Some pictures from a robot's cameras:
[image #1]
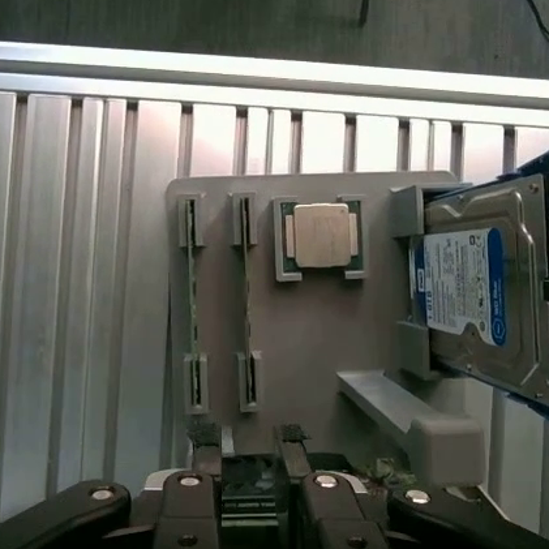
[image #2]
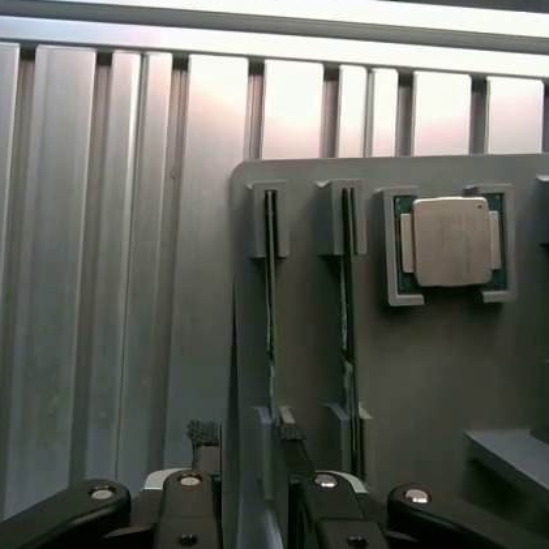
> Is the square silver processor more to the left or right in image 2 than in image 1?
right
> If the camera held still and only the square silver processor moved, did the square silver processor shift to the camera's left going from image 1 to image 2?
no
